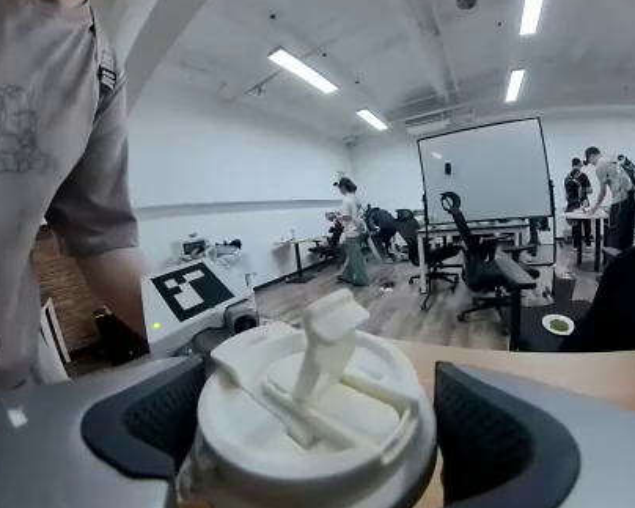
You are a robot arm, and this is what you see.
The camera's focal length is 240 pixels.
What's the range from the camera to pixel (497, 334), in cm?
156 cm
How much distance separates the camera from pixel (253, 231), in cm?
386 cm
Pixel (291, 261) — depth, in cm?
462 cm
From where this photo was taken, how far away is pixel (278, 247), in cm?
432 cm
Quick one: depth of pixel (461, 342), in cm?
159 cm
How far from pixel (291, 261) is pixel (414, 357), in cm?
429 cm
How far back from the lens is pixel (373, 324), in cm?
218 cm
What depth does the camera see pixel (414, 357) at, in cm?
38 cm
